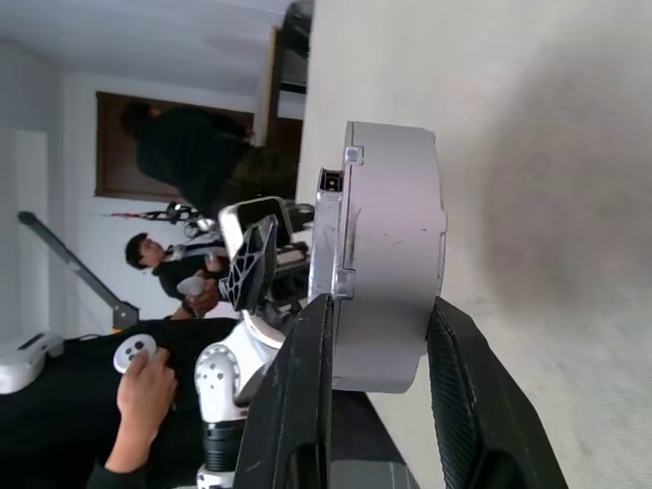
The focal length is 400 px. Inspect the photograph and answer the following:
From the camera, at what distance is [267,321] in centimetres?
26.2

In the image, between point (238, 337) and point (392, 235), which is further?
point (238, 337)

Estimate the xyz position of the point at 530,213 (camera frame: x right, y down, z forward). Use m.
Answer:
(0.106, -0.015, 0.206)

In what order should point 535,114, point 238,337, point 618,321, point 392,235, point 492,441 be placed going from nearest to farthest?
point 492,441 < point 392,235 < point 618,321 < point 535,114 < point 238,337

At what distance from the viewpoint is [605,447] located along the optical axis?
0.161m

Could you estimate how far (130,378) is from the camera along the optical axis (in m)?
0.680

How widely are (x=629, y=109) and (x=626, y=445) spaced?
0.130 metres

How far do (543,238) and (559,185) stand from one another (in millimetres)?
26

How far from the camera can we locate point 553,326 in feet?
0.615

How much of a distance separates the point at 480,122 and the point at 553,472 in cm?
23.0

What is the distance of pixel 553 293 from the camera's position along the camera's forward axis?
189 mm

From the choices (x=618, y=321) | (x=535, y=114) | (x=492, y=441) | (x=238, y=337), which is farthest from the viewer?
(x=238, y=337)

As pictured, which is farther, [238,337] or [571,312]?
[238,337]

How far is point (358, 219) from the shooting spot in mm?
94

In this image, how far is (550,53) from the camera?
199 mm

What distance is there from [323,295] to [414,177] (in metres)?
0.037

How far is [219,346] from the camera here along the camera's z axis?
13.64 inches

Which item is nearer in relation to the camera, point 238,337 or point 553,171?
point 553,171

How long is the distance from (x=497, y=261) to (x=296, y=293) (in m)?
0.122

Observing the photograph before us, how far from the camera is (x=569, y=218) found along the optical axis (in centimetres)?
18.2

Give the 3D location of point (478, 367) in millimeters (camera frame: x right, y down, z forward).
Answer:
(29, 23, 74)

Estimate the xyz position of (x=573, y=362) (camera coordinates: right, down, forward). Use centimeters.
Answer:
(11.0, 5.3, 17.6)
